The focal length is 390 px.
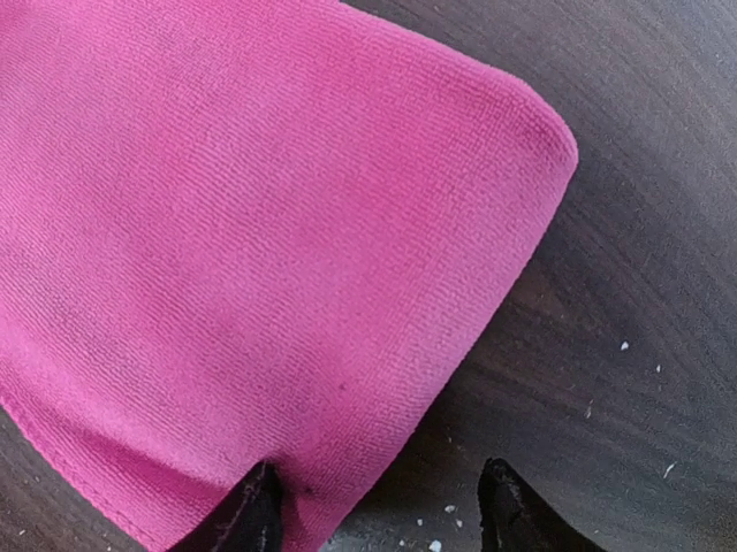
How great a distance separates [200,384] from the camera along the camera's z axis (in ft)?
0.310

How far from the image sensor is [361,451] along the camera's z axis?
0.310 feet

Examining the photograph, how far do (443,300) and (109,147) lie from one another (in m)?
0.107

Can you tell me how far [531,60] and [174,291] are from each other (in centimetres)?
13.2

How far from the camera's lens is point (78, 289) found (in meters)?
0.092

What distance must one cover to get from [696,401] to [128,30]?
0.829ft

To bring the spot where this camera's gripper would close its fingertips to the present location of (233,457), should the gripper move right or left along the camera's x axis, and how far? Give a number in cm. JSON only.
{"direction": "left", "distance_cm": 4.0}

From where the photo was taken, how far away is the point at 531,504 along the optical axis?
0.216ft

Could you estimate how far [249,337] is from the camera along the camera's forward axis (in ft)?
0.317

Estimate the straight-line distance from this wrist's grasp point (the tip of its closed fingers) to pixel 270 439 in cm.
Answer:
3.1

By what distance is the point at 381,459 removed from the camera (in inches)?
3.73

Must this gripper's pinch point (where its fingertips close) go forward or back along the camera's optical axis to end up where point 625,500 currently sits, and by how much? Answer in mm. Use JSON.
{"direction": "forward", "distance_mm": 20}

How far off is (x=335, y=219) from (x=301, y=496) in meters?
0.076

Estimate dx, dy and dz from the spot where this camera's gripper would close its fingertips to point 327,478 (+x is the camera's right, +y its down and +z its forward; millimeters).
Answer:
(-14, 1, 2)

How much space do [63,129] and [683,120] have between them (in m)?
0.232

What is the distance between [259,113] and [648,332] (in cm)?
14.5

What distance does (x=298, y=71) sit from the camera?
0.099m

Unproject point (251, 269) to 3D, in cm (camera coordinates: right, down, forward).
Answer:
(-3.2, -0.1, 9.8)

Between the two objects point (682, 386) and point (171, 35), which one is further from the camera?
point (682, 386)

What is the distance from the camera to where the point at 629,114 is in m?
0.115

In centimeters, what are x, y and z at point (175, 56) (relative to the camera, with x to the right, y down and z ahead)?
(-6.1, -6.6, 9.6)

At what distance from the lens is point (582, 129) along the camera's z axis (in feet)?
0.367

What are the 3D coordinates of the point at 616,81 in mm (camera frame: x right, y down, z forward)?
(91, -73, 115)
